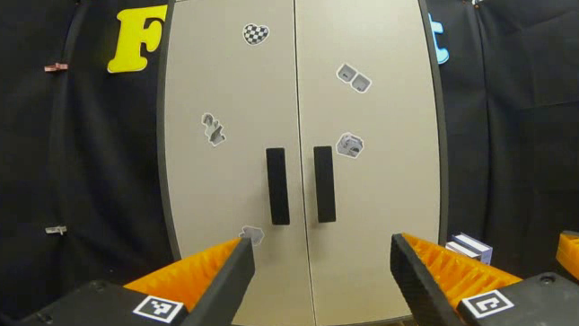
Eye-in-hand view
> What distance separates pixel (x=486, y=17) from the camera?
105.8 centimetres.
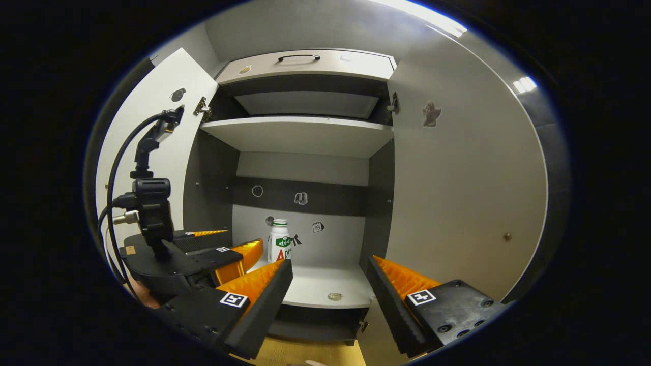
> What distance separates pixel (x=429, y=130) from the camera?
17.2 centimetres.
